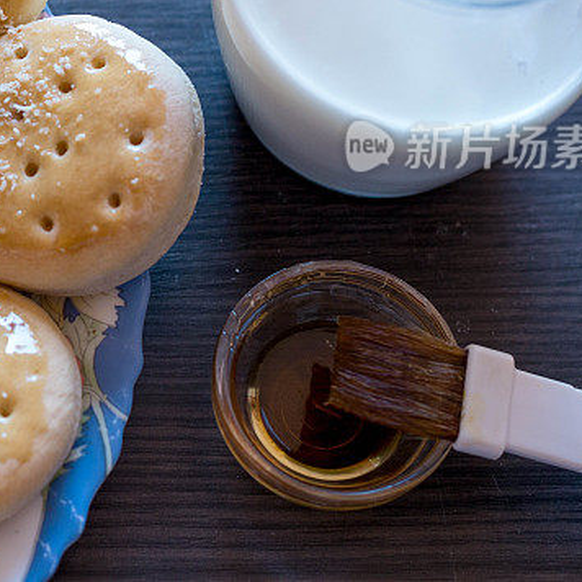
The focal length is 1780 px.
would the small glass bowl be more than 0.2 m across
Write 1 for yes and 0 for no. 0
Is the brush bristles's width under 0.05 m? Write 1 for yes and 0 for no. 1
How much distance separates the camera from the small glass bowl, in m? about 0.554 m
